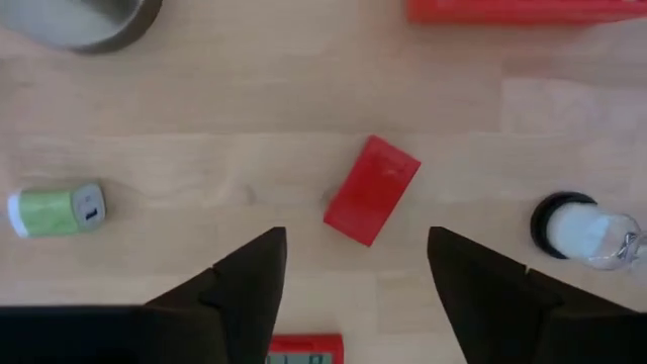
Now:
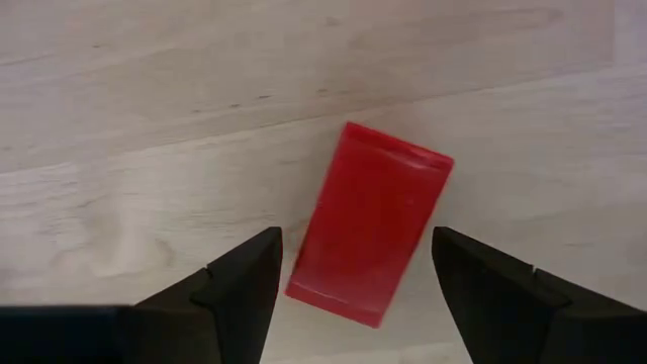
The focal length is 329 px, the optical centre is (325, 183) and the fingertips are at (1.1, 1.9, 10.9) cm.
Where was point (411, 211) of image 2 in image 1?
[396, 186]
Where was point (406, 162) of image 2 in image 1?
[398, 160]
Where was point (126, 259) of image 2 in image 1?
[224, 196]
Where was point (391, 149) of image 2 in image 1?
[392, 149]
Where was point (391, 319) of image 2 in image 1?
[377, 244]
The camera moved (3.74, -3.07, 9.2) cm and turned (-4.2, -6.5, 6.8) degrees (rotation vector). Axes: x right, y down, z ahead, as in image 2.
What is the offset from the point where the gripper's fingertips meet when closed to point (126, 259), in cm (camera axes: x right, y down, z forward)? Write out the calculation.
Same point in image 1: (224, 196)
Lens distortion: small
With the camera's turn undone = (224, 196) rotated by (4.2, 6.5, -6.8) degrees = (264, 181)
Parallax in x = 264 - 126 = 138 px
Pixels from centre = 264 - 325 = -61 px
Depth = (focal length * move right - pixels from centre * move ahead) / parallax = (329 * 3.74 - (-61) * 9.2) / 138 = (1230.46 - (-561.2)) / 138 = 1791.66 / 138 = 13.0 cm
Right of the camera = (x - centre x) * depth / focal length = (126 - 325) * 13.0 / 329 = -7.9 cm
Down from the camera = (y - centre y) * depth / focal length = (259 - 183) * 13.0 / 329 = 3.0 cm
Offset = (right, down, depth) - fingertips = (-7.9, 3.0, 13.0) - (1.1, 1.9, 10.9) = (-9.0, 1.1, 2.1) cm
Between the fingers? no
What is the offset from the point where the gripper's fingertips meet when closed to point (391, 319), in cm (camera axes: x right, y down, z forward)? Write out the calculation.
Same point in image 1: (377, 244)
Lens distortion: small
With the camera's turn undone = (377, 244) rotated by (4.2, 6.5, -6.8) degrees = (421, 212)
Parallax in y = 212 - 319 = -107 px
Pixels from centre = 212 - 183 = 29 px
Depth = (focal length * move down - pixels from centre * move ahead) / parallax = (329 * (-3.07) - 29 * 9.2) / (-107) = (-1010.03 - 266.8) / (-107) = -1276.83 / (-107) = 11.9 cm
Right of the camera = (x - centre x) * depth / focal length = (391 - 325) * 11.9 / 329 = 2.4 cm
Down from the camera = (y - centre y) * depth / focal length = (319 - 183) * 11.9 / 329 = 4.9 cm
Offset = (right, down, depth) - fingertips = (2.4, 4.9, 11.9) - (1.1, 1.9, 10.9) = (1.3, 3.0, 1.0) cm
Between the fingers? no
